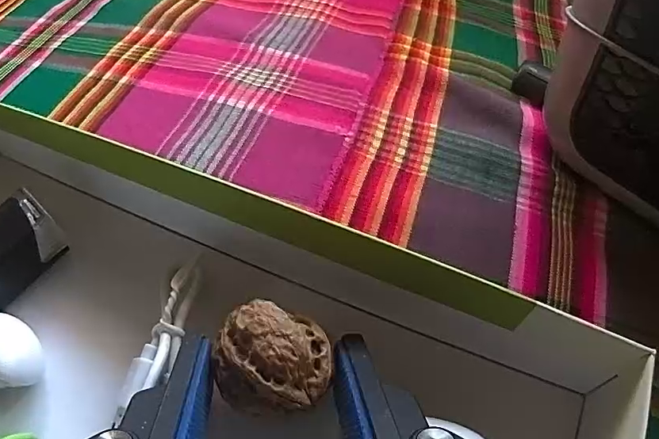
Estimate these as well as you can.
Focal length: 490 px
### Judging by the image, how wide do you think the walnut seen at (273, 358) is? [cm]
Looks like 2.7 centimeters.

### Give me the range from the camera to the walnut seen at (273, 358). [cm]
Estimated at 10.4 centimeters.

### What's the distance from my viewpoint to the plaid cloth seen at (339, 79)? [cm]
The plaid cloth seen at (339, 79) sits about 20.5 centimeters away.

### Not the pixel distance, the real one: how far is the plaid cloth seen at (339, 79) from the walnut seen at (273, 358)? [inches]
5.5 inches

